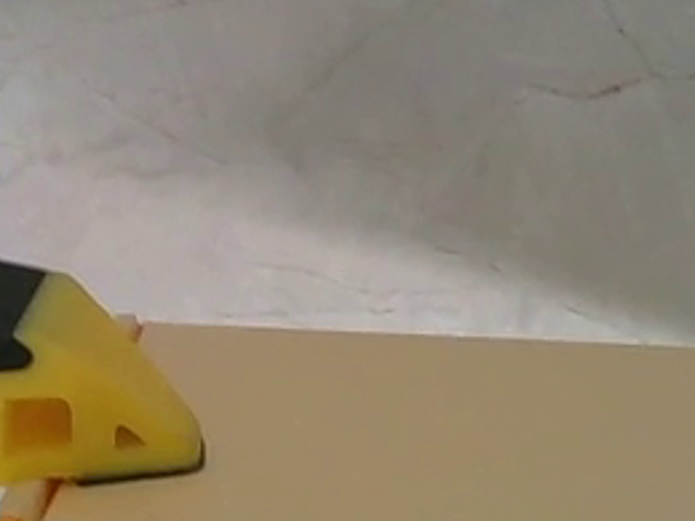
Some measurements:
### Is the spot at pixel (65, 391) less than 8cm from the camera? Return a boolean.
False

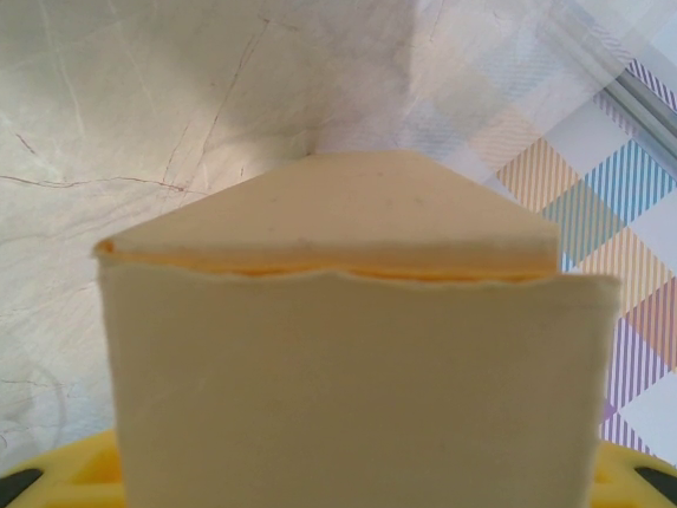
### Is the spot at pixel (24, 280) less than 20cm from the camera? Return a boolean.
True

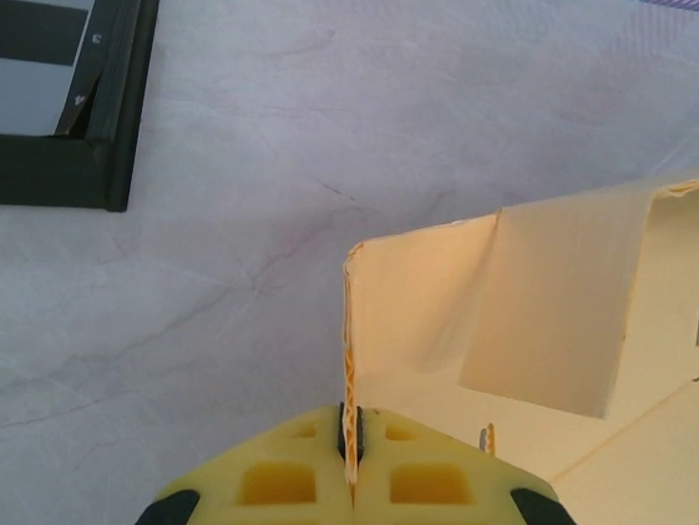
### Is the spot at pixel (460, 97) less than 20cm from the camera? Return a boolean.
False

